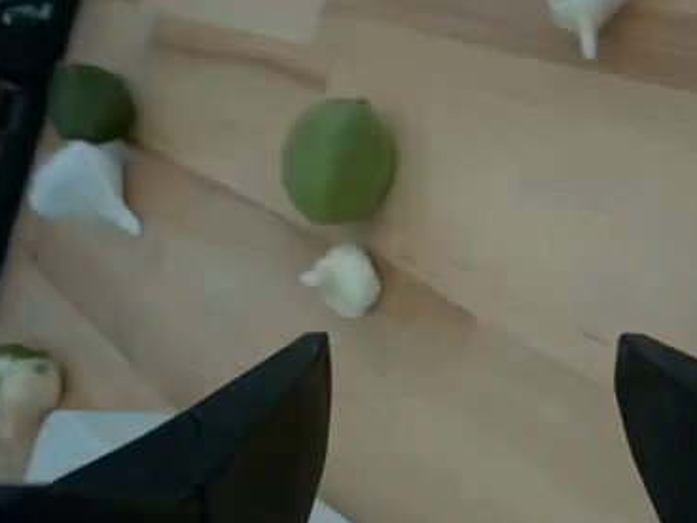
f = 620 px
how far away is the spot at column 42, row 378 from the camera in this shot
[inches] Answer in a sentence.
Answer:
The spot at column 42, row 378 appears at a camera distance of 18.6 inches.
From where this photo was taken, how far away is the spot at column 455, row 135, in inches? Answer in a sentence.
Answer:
The estimated depth of the spot at column 455, row 135 from the camera is 10.9 inches.
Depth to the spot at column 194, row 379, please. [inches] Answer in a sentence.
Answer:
From the viewpoint of this photo, the spot at column 194, row 379 is 15.2 inches away.
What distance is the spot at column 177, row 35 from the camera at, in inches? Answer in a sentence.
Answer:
The z-distance from the camera to the spot at column 177, row 35 is 17.4 inches.
